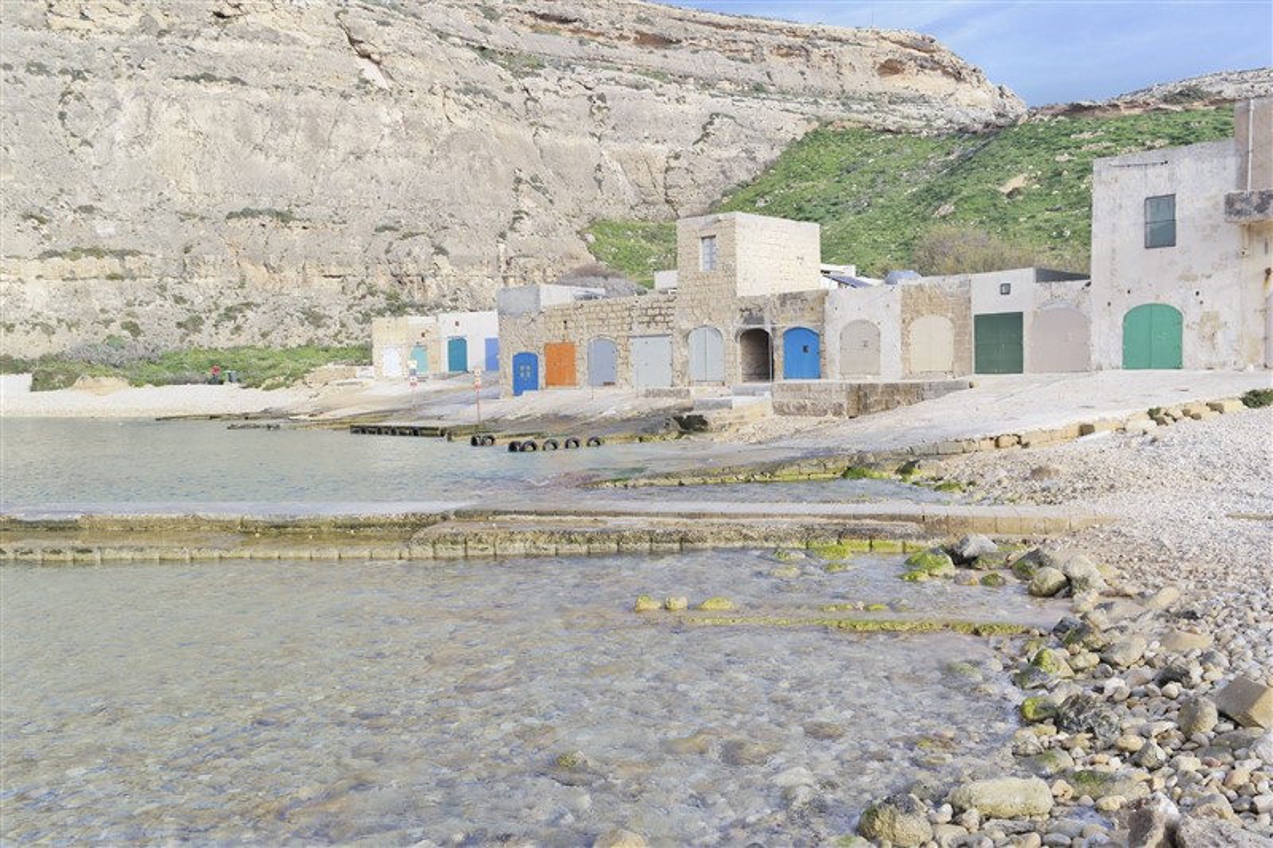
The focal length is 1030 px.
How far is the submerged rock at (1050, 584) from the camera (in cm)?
839.8
